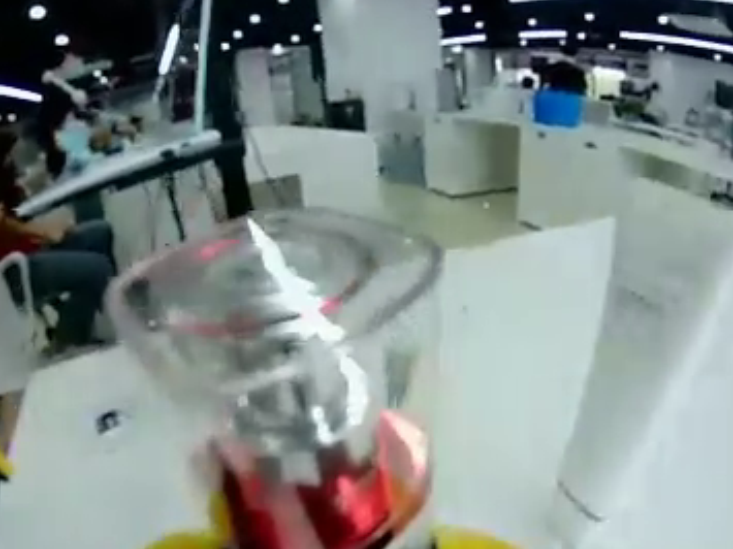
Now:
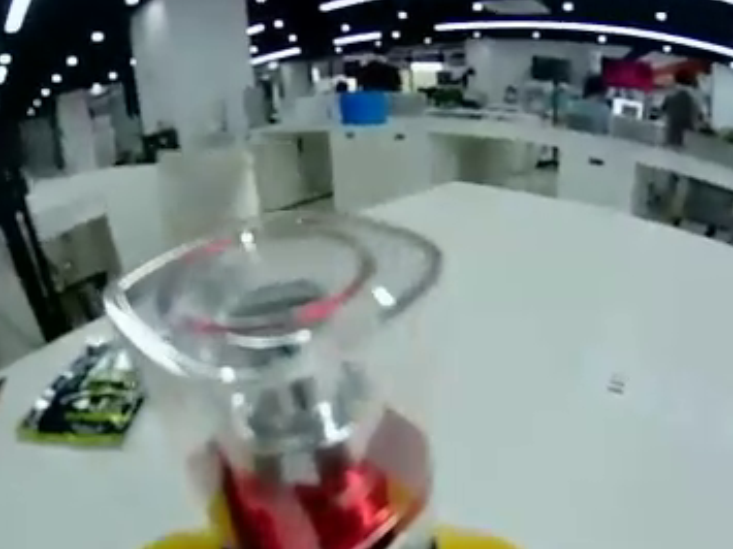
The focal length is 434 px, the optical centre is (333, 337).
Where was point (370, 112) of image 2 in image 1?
[562, 114]
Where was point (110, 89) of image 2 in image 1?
[291, 51]
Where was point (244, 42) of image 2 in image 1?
[434, 23]
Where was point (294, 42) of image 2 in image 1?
[480, 29]
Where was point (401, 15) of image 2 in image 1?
[587, 17]
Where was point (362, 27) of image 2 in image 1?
[548, 24]
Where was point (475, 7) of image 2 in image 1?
[660, 19]
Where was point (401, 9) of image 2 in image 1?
[588, 11]
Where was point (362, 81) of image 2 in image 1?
[548, 79]
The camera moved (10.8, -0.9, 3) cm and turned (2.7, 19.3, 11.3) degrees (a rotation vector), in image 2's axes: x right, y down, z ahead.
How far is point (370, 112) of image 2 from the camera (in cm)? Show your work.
Same point in image 1: (562, 114)
Lens distortion: too large to triangulate
Estimated depth ≈ 266.1 cm
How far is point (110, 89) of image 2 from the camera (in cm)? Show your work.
Same point in image 1: (291, 51)
Lens distortion: too large to triangulate
Estimated depth ≈ 412.8 cm
